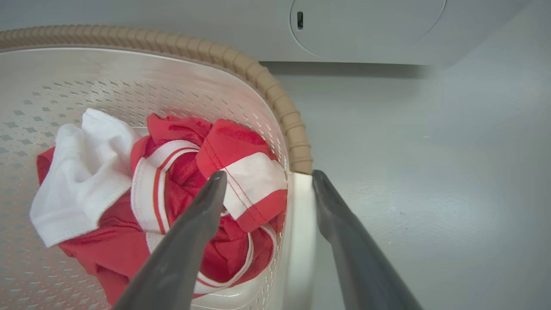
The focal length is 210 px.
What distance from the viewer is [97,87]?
7.58 inches

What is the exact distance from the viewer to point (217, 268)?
5.89 inches

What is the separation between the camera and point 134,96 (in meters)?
0.20

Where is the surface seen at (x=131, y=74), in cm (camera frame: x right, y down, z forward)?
(-12.0, -8.2, 17.5)

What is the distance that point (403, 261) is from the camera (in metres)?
0.21

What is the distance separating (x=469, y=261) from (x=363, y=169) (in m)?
0.14

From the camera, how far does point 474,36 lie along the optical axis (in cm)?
18.5

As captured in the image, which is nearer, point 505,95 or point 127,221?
point 127,221

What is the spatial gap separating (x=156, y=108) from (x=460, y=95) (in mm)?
315

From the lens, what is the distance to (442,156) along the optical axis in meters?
0.22

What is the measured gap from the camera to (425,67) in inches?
9.12

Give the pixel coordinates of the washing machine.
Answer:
[366, 26]

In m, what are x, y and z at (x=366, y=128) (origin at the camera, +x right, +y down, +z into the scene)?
(0.103, -0.049, 0.238)

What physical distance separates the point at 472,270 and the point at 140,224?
0.991 feet

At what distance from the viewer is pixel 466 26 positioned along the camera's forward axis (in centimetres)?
17.8

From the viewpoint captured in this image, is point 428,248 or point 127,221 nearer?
point 127,221

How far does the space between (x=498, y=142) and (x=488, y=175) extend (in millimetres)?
36

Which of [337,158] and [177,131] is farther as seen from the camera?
[337,158]
